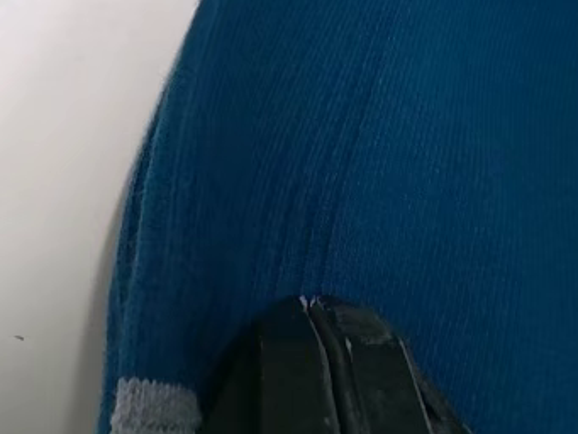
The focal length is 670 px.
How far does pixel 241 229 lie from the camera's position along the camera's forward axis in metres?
0.096

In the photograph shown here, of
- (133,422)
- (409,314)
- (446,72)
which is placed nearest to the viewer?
(133,422)

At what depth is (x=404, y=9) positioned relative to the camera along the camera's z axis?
123 mm

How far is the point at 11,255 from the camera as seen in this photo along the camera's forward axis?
9.7 cm

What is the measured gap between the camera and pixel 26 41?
11.5 cm

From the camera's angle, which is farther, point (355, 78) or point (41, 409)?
point (355, 78)

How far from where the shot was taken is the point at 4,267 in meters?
0.096

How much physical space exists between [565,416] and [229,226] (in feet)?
0.180

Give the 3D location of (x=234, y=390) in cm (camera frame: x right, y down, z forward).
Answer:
(-0.6, 1.9, 7.2)

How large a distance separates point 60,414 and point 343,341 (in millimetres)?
41

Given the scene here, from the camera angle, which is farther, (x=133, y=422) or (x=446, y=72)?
(x=446, y=72)

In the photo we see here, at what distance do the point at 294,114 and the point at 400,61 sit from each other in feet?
0.076

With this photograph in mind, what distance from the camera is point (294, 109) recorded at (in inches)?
4.23

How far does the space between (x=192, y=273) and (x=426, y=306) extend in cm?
3.5

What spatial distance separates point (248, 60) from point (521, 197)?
0.164ft

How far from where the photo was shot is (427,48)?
0.396ft

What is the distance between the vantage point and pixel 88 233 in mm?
100

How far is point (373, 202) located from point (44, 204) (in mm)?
50

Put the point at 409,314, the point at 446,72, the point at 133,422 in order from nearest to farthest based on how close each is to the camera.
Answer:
1. the point at 133,422
2. the point at 409,314
3. the point at 446,72

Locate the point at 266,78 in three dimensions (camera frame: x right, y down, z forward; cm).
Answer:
(-0.4, -2.2, 10.9)

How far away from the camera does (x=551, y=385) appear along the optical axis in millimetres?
97

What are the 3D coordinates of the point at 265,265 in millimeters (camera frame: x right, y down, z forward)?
(-3, 7, 95)

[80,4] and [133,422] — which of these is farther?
[80,4]
